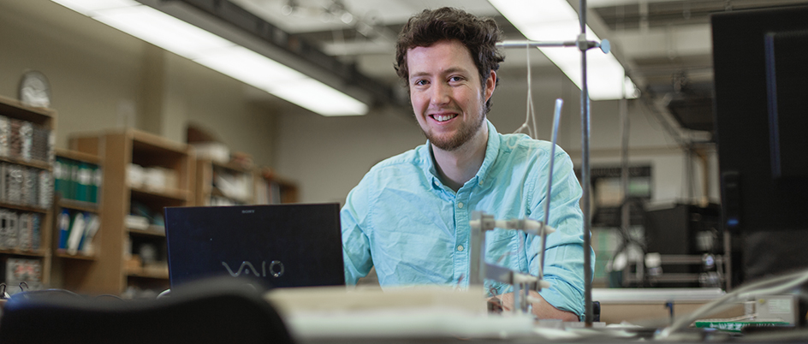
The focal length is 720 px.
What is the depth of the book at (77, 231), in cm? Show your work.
Edge pixels: (82, 213), (70, 254)
Physical span ≈ 28.3 cm
Apparent span = sqrt((82 - 70)^2 + (254 - 213)^2) = 43 px
Depth = focal length * physical span / apparent span = 720 * 28.3 / 43 = 473.9 cm
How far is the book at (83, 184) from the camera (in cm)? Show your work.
Edge pixels: (84, 162), (82, 201)
Physical span ≈ 26.4 cm
Apparent span = sqrt((84 - 82)^2 + (201 - 162)^2) = 39 px
Depth = focal length * physical span / apparent span = 720 * 26.4 / 39 = 487.4 cm
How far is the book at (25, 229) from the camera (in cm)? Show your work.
Edge pixels: (24, 212), (24, 250)
Physical span ≈ 22.2 cm
Apparent span = 250 - 212 = 38 px
Depth = focal length * physical span / apparent span = 720 * 22.2 / 38 = 420.6 cm
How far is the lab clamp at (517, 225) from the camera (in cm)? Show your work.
Edge pixels: (557, 99), (544, 288)
Physical span ≈ 25.2 cm
Apparent span = sqrt((557 - 544)^2 + (288 - 99)^2) = 189 px
Depth = focal length * physical span / apparent span = 720 * 25.2 / 189 = 96.0 cm
